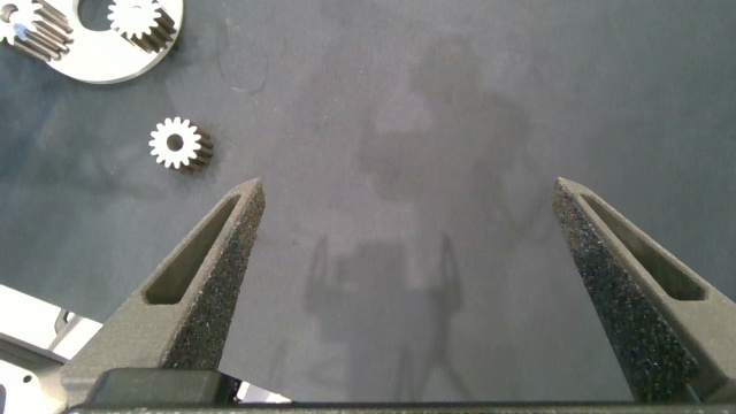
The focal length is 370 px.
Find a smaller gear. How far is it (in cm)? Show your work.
Pixel: (179, 143)
Opposite edges: (175, 168), (188, 119)
Size in the image = √((188 − 175)² + (168 − 119)²) = 51 px
True size ≈ 4.1 cm
Distance from the camera = focal length × true size / size in the image = 370 × 4.1 / 51 = 29.7 cm
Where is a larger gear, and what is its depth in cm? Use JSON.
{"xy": [35, 24], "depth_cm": 29.1}
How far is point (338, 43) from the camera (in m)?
0.33
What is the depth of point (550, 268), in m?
0.32
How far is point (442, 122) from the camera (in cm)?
32.6
